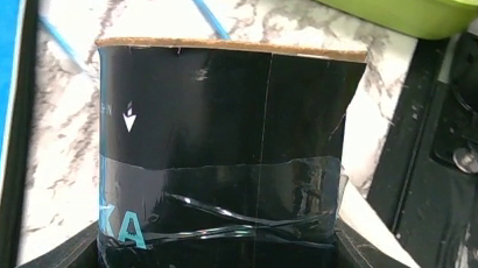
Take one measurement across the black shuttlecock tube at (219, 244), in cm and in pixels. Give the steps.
Physical span ≈ 5.9 cm
Opposite edges: (99, 243), (332, 245)
Span in pixels = √((332 - 99)² + (245 - 243)²) = 233 px
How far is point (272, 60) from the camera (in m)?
0.091
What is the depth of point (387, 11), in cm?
51.0
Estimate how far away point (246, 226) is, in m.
0.098
